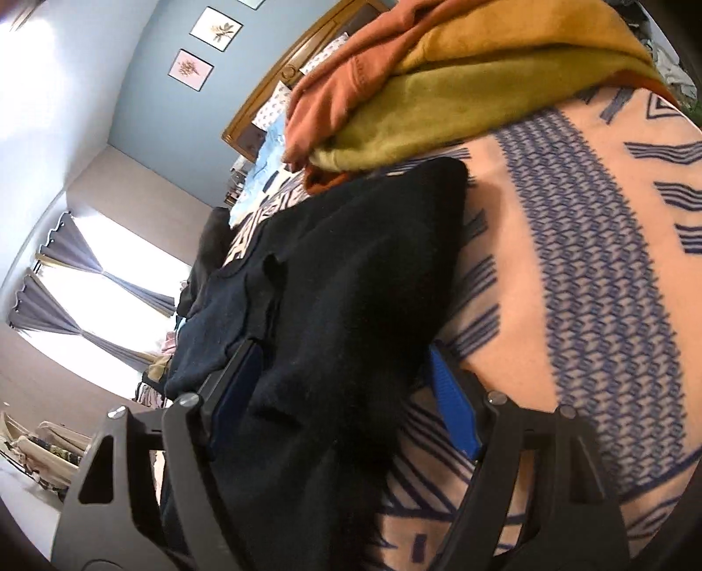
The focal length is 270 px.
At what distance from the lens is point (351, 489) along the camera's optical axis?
0.09 metres

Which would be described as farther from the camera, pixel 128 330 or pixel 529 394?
pixel 128 330

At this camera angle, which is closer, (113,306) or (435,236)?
(435,236)

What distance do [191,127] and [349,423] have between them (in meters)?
2.80

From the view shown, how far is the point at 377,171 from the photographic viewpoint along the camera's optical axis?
0.738 feet

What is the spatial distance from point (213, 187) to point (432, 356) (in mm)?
3044

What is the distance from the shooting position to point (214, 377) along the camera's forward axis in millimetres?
85

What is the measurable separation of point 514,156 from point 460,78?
66 millimetres

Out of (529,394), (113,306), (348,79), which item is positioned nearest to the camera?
(529,394)

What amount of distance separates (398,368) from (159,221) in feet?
9.82

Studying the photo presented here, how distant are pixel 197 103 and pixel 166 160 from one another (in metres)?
0.81

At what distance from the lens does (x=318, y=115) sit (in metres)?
0.22

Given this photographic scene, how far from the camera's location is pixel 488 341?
9.8 cm

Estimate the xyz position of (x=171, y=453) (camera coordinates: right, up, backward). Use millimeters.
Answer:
(-44, -46, -48)

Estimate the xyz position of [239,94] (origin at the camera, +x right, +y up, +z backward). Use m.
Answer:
(-0.856, 1.541, -1.786)

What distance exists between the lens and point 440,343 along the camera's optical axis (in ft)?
0.36

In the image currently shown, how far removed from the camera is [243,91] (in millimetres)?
1766

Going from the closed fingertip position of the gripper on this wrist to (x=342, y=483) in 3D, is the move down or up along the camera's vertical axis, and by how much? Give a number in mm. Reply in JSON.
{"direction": "down", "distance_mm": 55}

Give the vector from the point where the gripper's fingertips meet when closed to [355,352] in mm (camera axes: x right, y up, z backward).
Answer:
(5, 4, 18)

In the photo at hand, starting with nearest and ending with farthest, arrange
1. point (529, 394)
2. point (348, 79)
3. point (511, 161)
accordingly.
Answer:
point (529, 394) → point (511, 161) → point (348, 79)

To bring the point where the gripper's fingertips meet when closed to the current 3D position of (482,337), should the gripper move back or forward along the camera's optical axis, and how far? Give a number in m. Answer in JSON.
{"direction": "back", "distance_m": 0.028}

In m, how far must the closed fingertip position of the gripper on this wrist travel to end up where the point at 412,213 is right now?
0.08

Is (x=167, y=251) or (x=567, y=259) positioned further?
(x=167, y=251)

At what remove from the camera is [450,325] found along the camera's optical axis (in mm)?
116

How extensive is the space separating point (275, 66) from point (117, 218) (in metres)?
2.07

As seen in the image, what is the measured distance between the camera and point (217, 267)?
0.56 m

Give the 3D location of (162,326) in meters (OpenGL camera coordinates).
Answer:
(-1.786, -0.501, -2.250)
